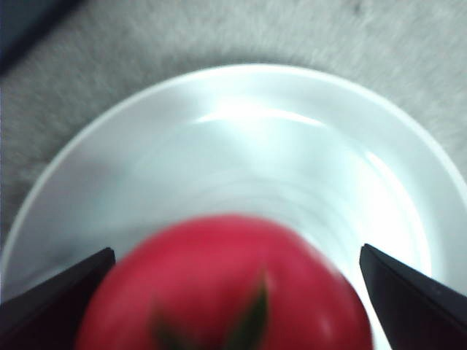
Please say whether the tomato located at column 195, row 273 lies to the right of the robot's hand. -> No
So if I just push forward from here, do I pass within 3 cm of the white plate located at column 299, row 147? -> No
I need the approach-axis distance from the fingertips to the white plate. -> 3.0 cm
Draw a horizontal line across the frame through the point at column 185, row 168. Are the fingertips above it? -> No
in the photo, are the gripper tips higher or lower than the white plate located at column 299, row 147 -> Lower
